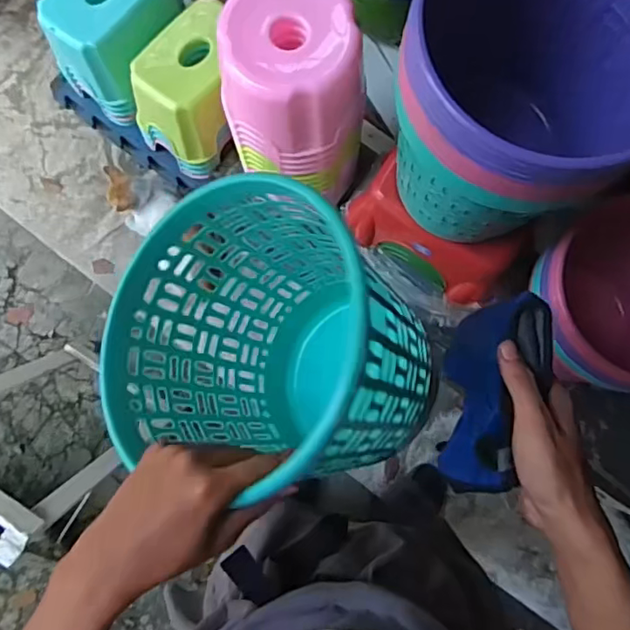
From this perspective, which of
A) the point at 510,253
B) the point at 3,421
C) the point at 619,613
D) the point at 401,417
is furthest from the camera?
the point at 3,421

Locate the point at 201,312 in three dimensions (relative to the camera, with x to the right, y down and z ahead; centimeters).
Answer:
(-11.5, -0.2, 57.1)

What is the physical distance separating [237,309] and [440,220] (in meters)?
0.282

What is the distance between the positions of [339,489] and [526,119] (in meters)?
1.043

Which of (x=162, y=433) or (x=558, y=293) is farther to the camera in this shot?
(x=558, y=293)

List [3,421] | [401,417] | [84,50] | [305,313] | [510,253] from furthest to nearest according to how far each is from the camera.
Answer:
[3,421]
[84,50]
[510,253]
[305,313]
[401,417]

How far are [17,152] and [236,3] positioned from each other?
45.70 inches

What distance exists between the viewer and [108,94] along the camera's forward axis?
3.523ft

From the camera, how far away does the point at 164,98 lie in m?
0.951

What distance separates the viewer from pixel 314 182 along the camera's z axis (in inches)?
35.26

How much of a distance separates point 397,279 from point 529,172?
0.394 metres

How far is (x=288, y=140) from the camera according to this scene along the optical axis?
31.07 inches

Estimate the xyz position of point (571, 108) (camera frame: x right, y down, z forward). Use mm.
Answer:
(295, -238, 649)

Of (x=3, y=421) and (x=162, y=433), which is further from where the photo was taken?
(x=3, y=421)

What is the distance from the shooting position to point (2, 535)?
89.8cm

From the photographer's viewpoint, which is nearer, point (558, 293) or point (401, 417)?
point (401, 417)

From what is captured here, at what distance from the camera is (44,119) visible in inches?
63.35

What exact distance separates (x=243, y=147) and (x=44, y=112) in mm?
1041

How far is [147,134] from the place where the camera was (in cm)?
109.5

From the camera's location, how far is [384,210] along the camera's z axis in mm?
838

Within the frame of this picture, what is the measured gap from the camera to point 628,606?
14.71 inches

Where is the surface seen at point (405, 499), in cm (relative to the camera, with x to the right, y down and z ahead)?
(23.1, 47.2, 144.0)

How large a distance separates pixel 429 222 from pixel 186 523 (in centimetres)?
50.1
